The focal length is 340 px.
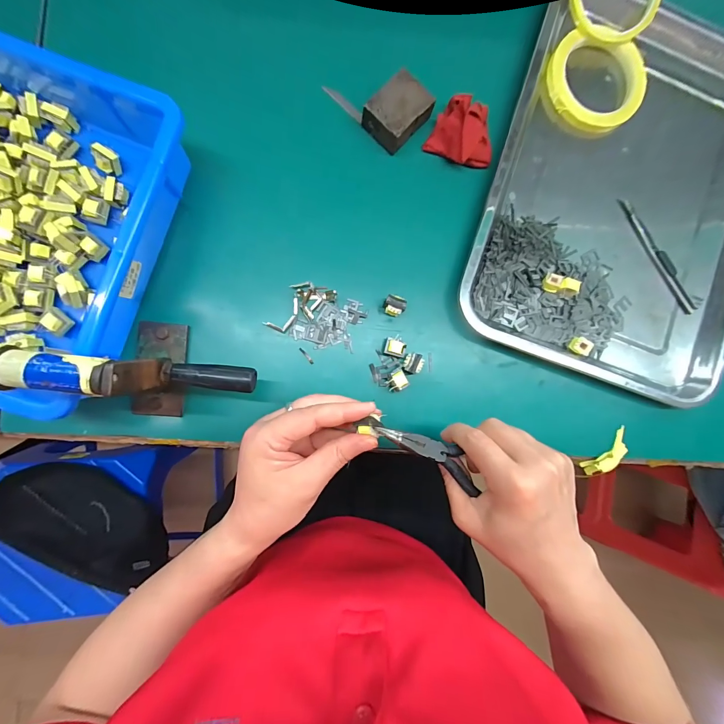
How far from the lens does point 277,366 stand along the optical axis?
1.011 feet

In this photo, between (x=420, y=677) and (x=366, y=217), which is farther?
(x=366, y=217)

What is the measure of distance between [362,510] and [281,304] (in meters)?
0.26

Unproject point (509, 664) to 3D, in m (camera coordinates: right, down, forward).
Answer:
(0.086, 0.177, 0.198)

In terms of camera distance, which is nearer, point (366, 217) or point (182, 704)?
point (182, 704)

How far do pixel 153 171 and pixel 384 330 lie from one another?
21.8 cm

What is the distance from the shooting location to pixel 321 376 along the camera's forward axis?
31.5 cm

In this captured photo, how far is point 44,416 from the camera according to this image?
0.752ft

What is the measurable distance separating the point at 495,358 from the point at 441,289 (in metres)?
0.09

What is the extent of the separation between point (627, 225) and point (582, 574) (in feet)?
1.12

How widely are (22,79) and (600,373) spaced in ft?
1.87

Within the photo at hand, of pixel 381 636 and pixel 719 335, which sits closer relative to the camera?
pixel 381 636

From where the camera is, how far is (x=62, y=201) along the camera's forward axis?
27.2 centimetres

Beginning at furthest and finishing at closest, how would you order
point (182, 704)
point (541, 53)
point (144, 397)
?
point (541, 53)
point (144, 397)
point (182, 704)

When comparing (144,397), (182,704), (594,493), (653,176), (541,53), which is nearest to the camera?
(182,704)

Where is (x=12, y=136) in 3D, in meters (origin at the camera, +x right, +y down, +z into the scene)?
(-0.279, -0.180, 0.269)

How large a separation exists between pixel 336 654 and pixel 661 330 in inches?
16.74

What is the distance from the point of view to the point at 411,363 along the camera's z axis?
1.026 ft

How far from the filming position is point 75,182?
0.28 meters

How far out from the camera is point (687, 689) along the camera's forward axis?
1.46 metres

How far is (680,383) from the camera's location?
354 millimetres

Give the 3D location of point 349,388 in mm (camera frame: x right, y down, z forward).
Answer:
(-12, 25, 319)

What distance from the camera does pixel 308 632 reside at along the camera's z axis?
7.93 inches
